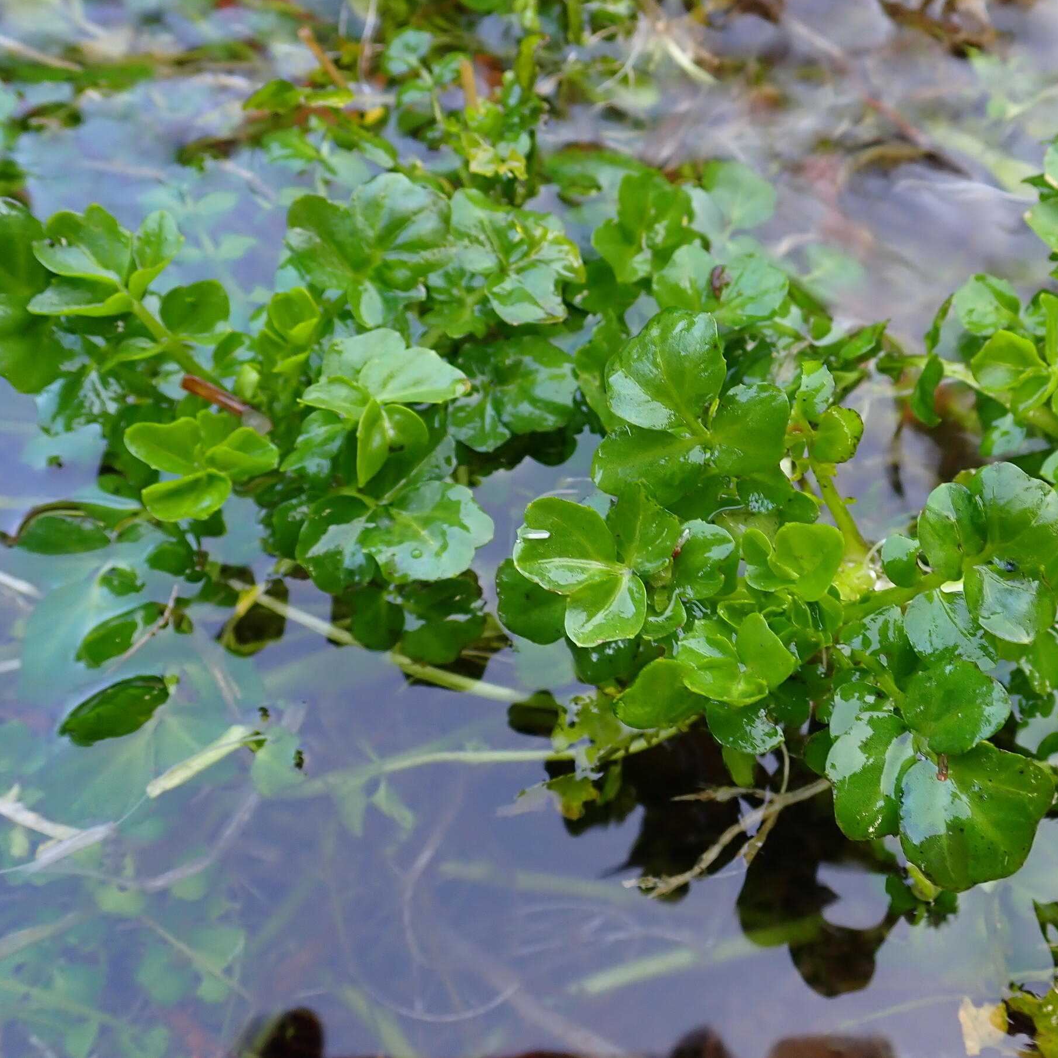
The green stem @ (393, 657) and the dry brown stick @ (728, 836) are 7.6 cm apart.
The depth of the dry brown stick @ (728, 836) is 23.2 cm.
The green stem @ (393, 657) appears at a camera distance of 24.8 cm.
